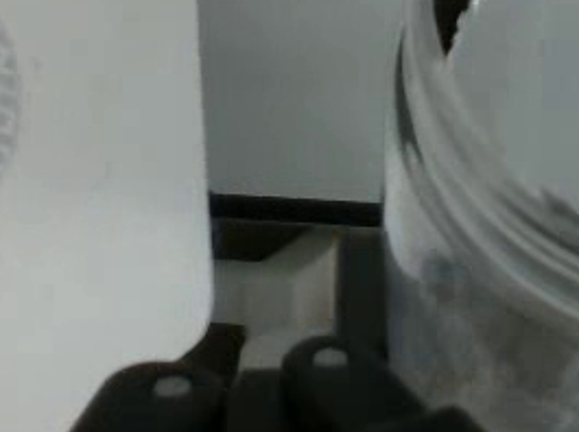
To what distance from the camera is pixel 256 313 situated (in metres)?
1.245

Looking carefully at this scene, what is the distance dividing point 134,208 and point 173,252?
2.30 inches

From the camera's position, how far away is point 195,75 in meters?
0.796

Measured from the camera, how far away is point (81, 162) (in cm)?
68.2

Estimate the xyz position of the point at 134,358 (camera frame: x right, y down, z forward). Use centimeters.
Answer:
(-8.6, 7.9, 74.7)

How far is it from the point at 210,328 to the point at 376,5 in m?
0.382

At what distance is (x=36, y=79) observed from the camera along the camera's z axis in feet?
2.083

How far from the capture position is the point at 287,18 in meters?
1.108

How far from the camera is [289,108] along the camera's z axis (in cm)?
114.9

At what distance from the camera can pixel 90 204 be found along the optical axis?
0.691 meters

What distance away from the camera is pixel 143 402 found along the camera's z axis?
139 millimetres

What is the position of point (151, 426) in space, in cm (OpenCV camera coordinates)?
(-1.4, 2.1, 13.4)

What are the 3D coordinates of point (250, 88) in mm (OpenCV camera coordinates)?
(-35, -112, 1153)

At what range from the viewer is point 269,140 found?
1.174 metres
